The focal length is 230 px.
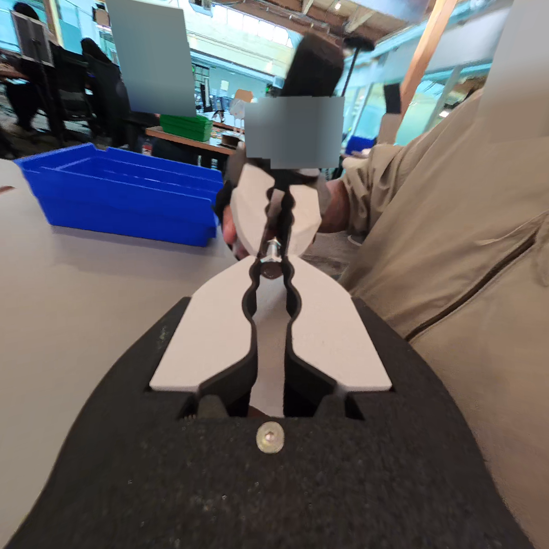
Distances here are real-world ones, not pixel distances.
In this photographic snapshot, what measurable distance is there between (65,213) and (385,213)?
0.535 m

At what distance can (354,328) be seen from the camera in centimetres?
8.0

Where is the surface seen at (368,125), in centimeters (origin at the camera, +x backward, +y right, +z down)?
(-494.1, 198.2, -314.2)

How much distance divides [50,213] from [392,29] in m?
6.572

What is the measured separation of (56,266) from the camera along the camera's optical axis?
330mm

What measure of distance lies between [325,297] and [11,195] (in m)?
0.661

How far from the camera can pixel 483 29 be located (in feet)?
10.817

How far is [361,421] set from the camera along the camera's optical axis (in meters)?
0.057

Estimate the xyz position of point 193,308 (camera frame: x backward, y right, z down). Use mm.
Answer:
(-88, -31, 13)

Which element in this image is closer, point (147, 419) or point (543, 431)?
point (147, 419)

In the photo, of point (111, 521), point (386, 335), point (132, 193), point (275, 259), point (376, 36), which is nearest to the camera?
point (111, 521)

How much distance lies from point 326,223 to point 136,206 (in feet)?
1.084

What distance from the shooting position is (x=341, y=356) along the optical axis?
0.071m

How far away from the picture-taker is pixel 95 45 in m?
1.995

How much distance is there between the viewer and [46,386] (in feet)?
0.686

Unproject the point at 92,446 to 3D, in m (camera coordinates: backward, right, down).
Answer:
(-0.051, -0.040, 0.037)

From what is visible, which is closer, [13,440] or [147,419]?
[147,419]

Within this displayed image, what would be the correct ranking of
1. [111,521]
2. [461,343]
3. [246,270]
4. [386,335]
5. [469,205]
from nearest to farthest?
1. [111,521]
2. [386,335]
3. [246,270]
4. [461,343]
5. [469,205]

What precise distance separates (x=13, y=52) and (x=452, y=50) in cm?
578.3

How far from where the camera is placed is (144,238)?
439 mm

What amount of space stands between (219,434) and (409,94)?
4.607m

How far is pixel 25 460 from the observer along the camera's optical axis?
16.9cm

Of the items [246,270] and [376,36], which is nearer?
[246,270]
